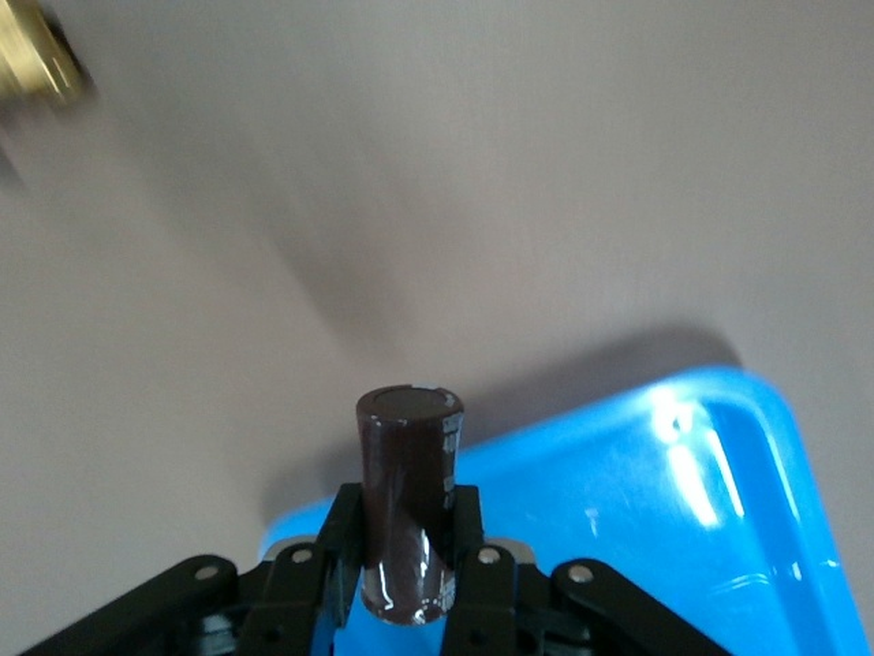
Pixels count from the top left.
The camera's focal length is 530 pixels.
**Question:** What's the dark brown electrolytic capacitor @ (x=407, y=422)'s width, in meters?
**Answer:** 0.023 m

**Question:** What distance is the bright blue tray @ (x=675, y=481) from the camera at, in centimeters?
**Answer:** 26.5 cm

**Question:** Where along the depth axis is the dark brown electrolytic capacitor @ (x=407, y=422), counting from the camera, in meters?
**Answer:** 0.129 m

